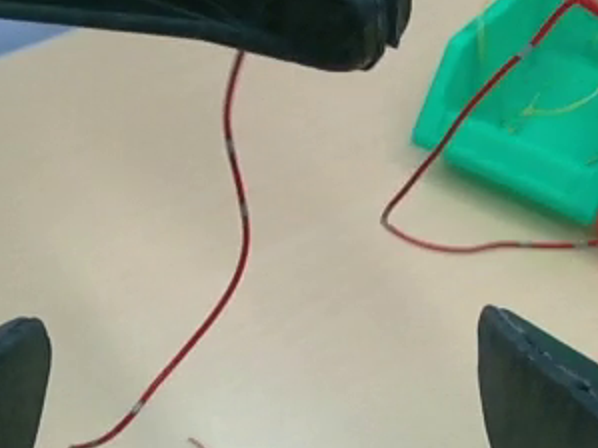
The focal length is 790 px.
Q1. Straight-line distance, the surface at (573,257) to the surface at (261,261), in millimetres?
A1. 179 mm

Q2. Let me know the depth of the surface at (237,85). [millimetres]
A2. 586 mm

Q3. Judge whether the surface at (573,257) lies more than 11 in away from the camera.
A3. yes

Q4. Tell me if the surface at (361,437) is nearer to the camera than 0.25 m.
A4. no

